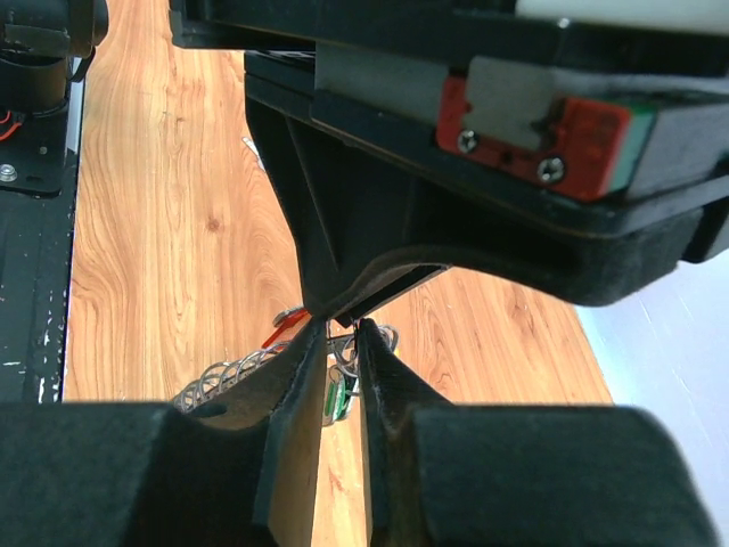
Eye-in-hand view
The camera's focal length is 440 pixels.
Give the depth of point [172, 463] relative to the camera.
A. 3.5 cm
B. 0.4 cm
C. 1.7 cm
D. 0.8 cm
A.

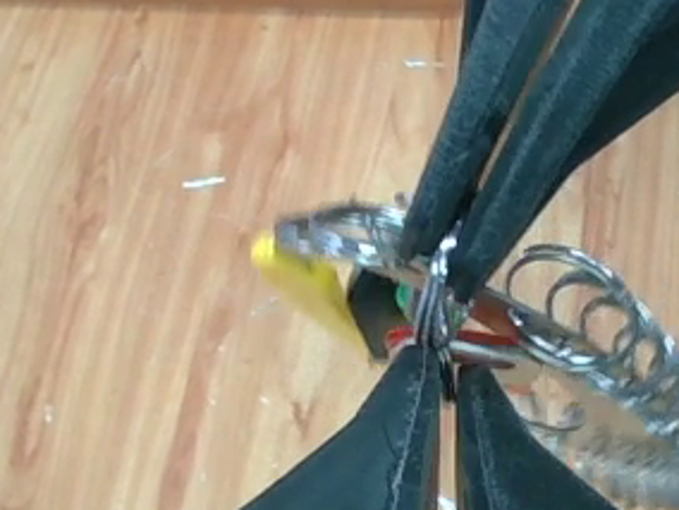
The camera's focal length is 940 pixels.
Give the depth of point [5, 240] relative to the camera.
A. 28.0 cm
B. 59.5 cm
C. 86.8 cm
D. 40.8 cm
B.

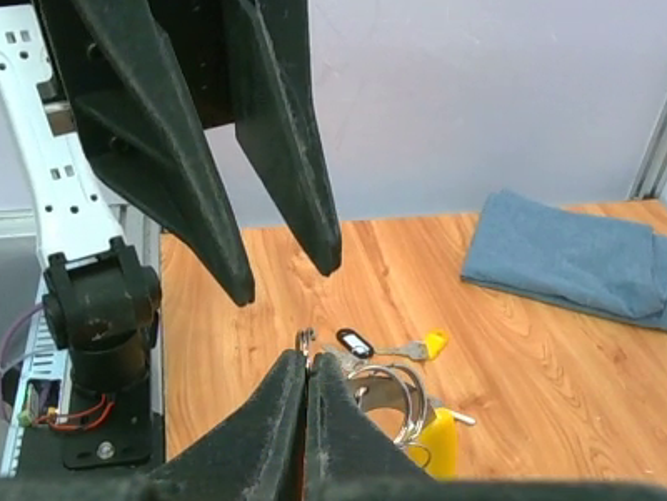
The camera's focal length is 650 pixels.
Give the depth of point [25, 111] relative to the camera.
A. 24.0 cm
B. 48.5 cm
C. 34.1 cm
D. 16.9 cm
B.

